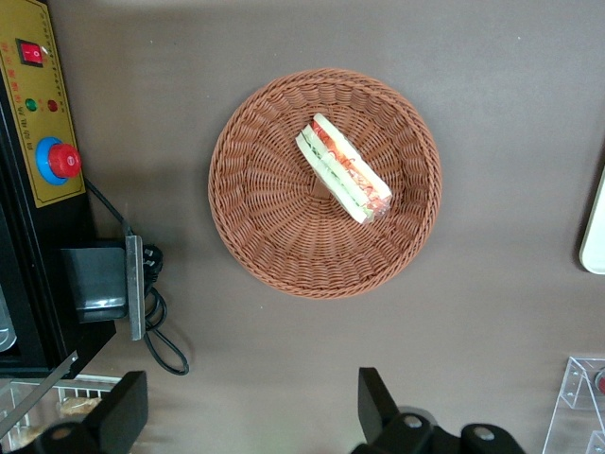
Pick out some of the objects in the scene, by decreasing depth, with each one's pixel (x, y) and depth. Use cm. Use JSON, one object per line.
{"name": "white wire basket", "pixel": [45, 412], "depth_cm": 65.1}
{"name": "clear acrylic stand", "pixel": [576, 427], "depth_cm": 62.6}
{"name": "wrapped sandwich", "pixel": [76, 406], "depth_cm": 62.0}
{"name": "brown wicker basket", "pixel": [269, 209], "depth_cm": 51.4}
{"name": "wrapped sandwich", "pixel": [337, 164], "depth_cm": 41.5}

